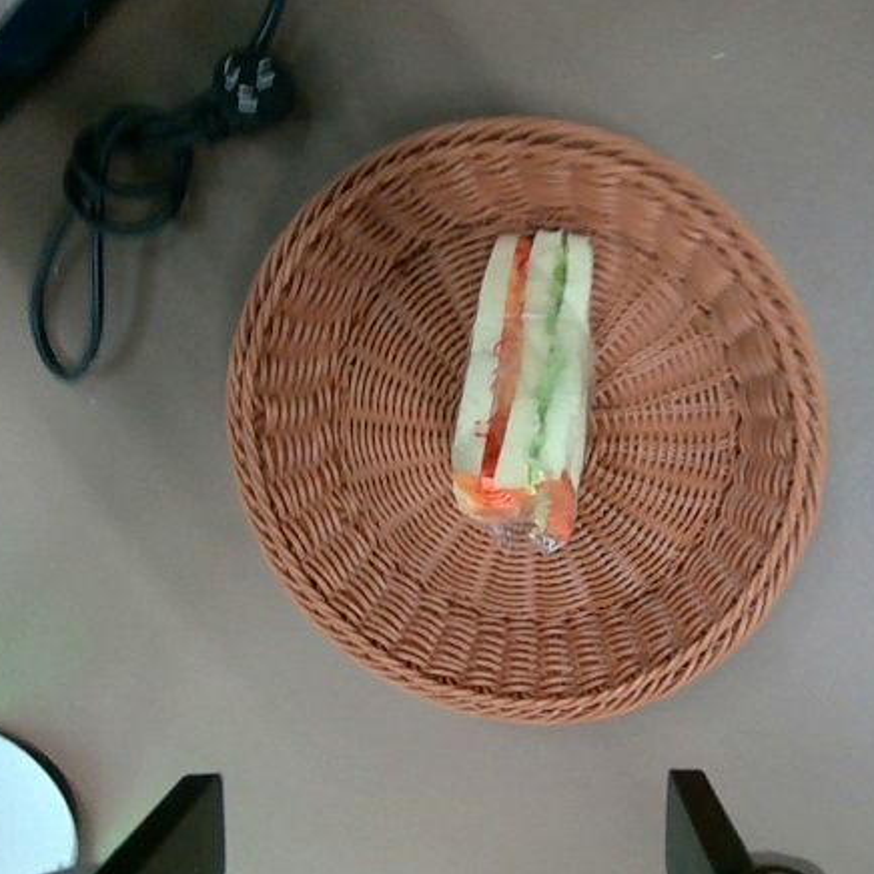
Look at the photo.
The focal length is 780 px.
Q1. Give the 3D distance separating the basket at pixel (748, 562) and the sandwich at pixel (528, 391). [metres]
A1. 0.144 metres.

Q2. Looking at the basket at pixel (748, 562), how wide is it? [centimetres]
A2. 29.0 centimetres.

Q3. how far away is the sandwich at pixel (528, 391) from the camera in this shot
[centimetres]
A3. 31.8 centimetres.

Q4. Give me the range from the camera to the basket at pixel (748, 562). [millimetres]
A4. 378 millimetres.

